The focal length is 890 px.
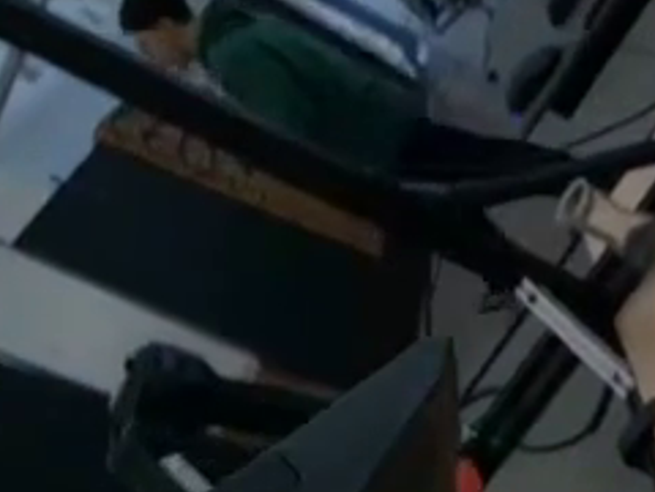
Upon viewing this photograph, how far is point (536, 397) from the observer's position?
0.962m

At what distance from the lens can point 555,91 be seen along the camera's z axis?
1.213 meters

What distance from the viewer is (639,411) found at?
0.755 meters

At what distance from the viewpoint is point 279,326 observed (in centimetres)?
358.6

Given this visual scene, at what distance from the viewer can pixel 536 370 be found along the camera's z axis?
38.38 inches

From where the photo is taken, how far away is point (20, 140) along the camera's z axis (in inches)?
206.02

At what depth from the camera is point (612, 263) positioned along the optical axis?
90.2cm

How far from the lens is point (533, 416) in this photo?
972 millimetres

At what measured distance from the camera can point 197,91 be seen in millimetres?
830
